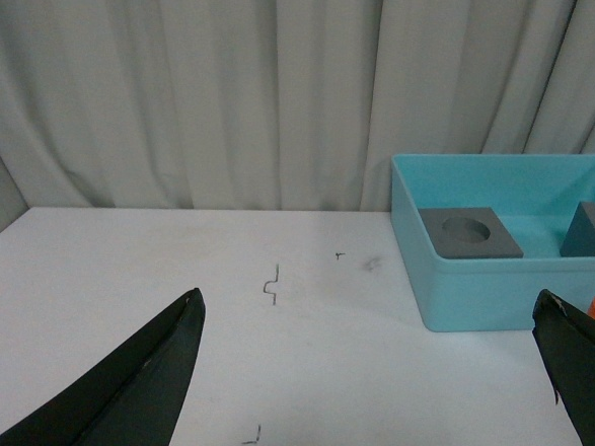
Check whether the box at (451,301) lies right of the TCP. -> Yes
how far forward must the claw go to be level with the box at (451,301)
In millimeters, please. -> Looks like 214 mm.
